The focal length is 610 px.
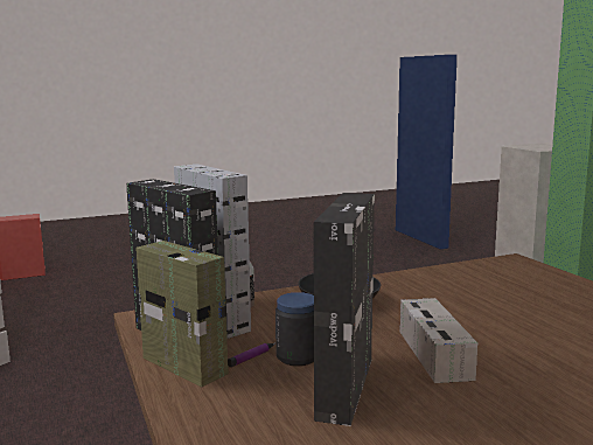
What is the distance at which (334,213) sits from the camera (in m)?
0.884

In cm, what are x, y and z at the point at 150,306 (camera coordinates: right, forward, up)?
(-25.6, 106.5, -14.7)

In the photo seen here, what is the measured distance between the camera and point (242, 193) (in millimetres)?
1149

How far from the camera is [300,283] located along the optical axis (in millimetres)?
1378

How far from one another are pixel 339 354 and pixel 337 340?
0.021m

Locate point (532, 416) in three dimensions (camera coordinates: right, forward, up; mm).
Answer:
(351, 920, -288)

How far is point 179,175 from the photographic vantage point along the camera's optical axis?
1.255 meters

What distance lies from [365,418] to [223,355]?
264 millimetres

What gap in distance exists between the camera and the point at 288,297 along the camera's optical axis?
1.094 meters

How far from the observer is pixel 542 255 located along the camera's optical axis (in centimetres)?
268.7

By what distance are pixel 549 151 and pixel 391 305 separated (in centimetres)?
156.8

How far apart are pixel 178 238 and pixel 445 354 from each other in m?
0.497

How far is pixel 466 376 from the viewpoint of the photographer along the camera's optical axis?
1020 millimetres

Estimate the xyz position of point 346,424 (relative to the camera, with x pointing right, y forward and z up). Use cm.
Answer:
(7.2, 89.6, -29.3)

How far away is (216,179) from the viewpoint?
1133mm

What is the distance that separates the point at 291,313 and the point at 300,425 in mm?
210

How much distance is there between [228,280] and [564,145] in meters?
1.541

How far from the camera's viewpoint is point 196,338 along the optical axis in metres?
0.991
